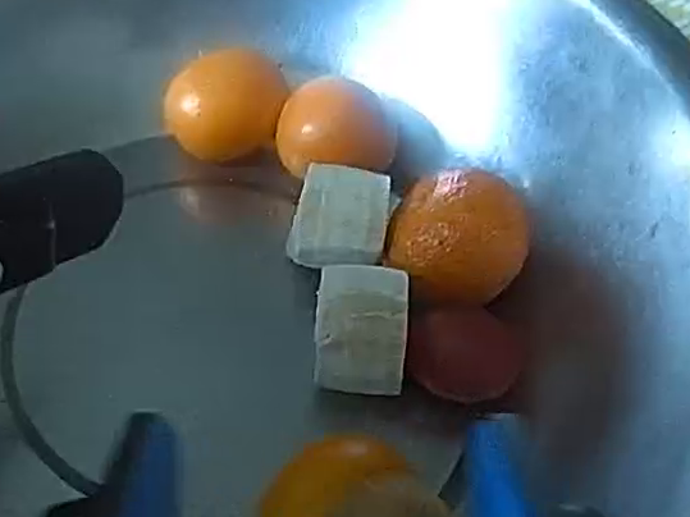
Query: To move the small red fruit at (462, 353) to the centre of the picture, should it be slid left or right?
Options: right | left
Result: left
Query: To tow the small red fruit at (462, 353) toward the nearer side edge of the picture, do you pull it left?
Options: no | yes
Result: no
